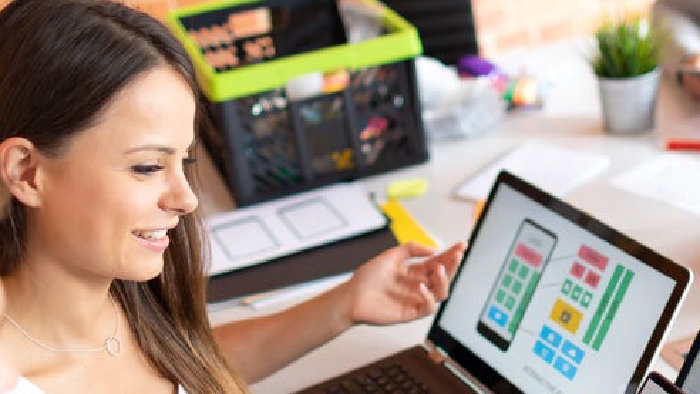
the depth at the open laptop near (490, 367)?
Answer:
It's roughly 5ft from the lens.
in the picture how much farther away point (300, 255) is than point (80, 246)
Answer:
Something like 2ft.
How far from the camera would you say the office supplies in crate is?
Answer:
Estimated at 7ft.
